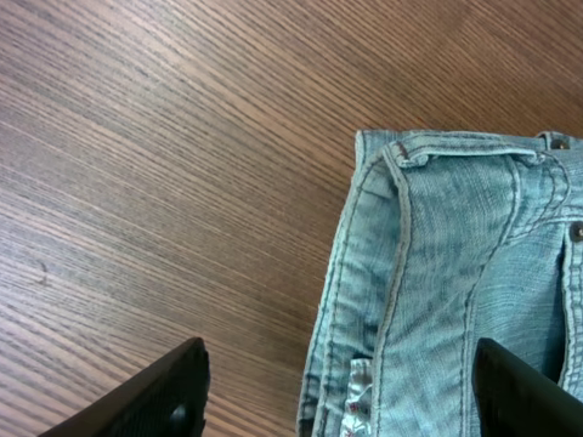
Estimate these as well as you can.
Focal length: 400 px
Relative to the gripper, the denim shorts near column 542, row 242 are on the right.
Moving straight along its axis, the tool tip reaches the level of the denim shorts after 97 mm.
